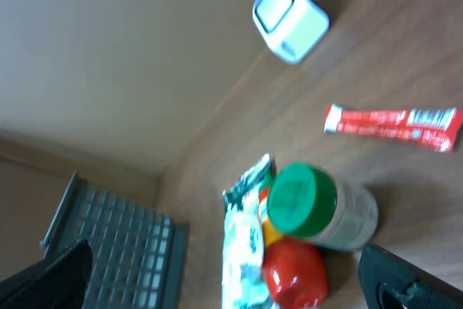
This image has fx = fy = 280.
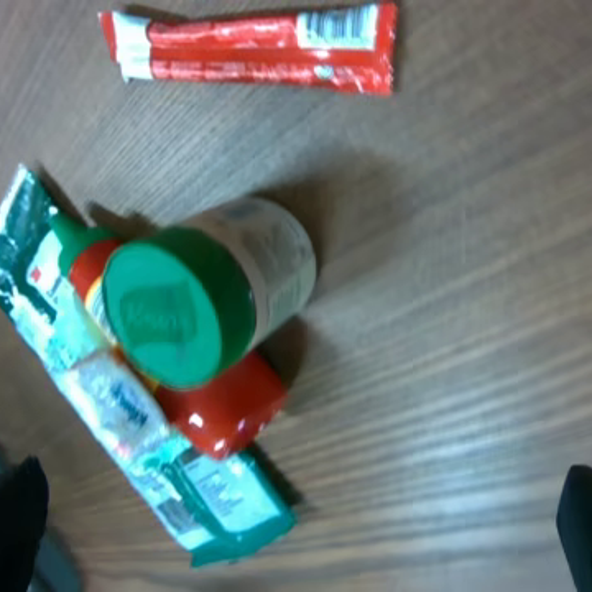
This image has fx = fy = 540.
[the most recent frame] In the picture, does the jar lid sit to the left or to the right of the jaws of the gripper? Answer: Left.
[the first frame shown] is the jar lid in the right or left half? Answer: Right.
